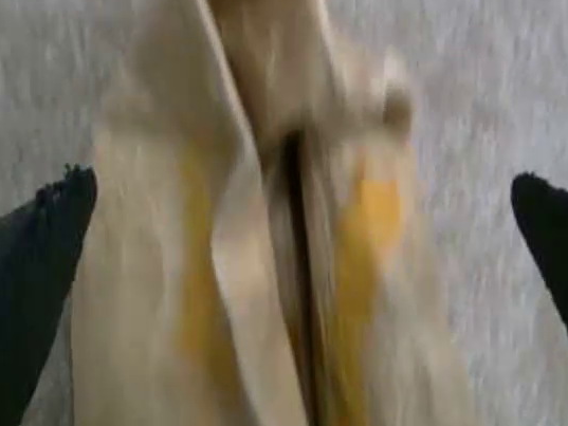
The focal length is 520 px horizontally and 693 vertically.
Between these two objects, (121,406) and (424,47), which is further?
(424,47)

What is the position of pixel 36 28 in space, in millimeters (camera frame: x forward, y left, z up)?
(154, 76, 43)

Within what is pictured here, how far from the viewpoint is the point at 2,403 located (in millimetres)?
80

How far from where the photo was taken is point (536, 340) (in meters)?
0.26

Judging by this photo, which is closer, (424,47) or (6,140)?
(6,140)

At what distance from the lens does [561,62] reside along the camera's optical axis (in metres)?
0.33

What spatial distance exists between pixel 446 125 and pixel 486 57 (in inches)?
2.10

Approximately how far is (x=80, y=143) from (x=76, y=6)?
35mm

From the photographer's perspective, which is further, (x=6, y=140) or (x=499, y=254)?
(x=499, y=254)

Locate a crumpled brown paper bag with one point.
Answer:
(255, 316)

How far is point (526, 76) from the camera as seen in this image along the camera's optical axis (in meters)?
0.30

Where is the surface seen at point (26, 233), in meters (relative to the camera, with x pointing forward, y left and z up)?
(0.088, 0.045, -0.003)

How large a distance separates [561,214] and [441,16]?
0.17 meters

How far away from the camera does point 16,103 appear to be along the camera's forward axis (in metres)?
0.15

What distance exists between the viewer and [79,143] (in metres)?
0.16

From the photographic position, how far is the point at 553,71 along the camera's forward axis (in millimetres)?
318

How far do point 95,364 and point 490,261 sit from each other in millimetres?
184

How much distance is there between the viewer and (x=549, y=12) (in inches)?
12.99
